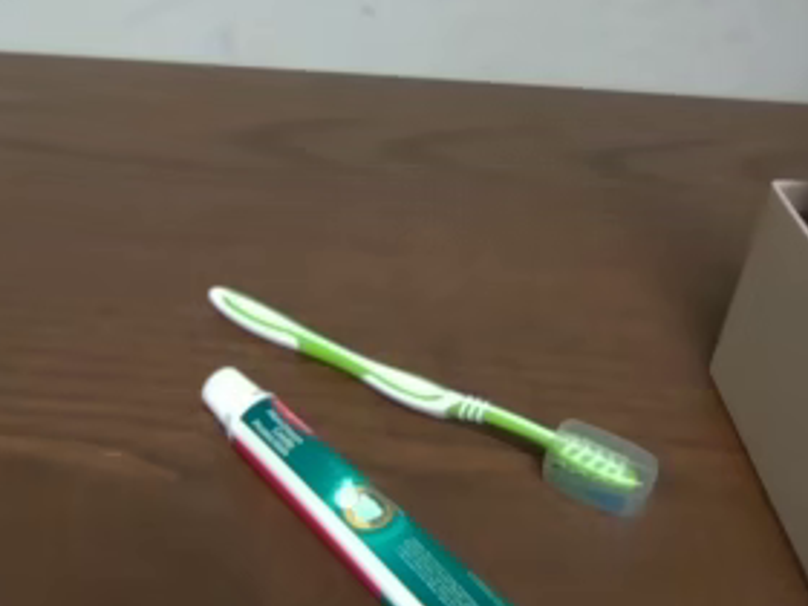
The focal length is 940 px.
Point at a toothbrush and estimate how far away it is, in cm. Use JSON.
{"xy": [601, 466], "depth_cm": 31.7}
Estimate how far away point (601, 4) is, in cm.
59.8
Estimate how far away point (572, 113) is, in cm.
59.3
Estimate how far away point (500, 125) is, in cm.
57.2
